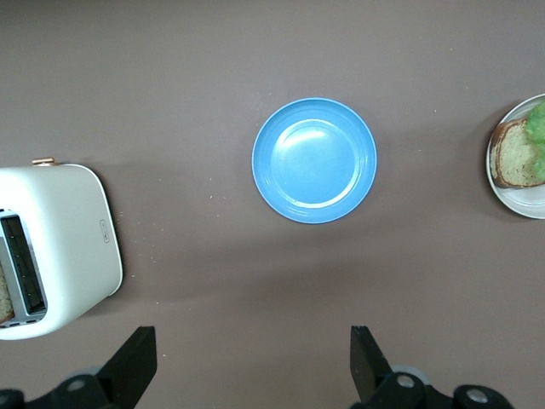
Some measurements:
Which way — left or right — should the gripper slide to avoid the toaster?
right
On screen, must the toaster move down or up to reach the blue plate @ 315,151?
up
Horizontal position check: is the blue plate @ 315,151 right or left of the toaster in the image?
right
